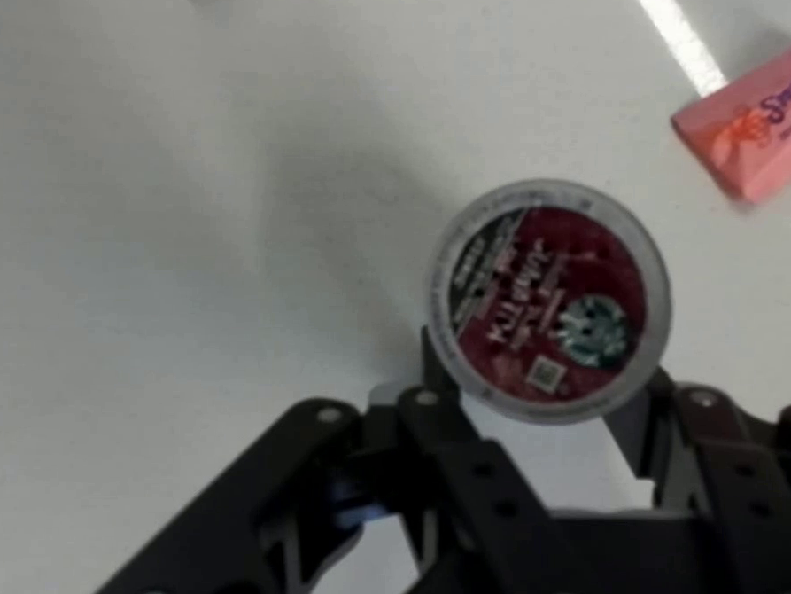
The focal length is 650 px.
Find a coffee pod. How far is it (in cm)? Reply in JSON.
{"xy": [549, 300], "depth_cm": 12.7}
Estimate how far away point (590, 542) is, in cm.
9.2
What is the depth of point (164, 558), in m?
0.086
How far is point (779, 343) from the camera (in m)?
0.174
